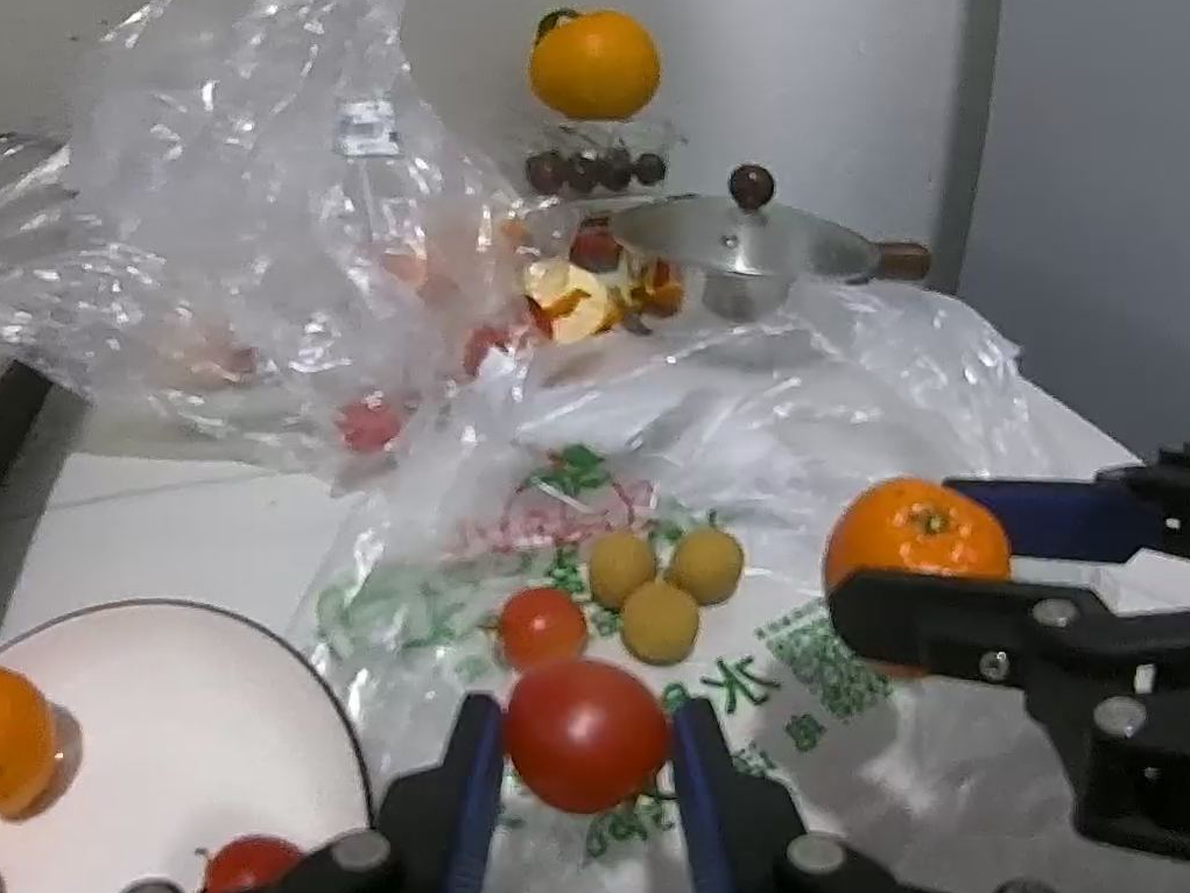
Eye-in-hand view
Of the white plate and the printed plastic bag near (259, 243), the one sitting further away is the printed plastic bag.
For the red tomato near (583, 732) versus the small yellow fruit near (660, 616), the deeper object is the small yellow fruit.
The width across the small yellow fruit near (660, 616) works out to 25 mm.
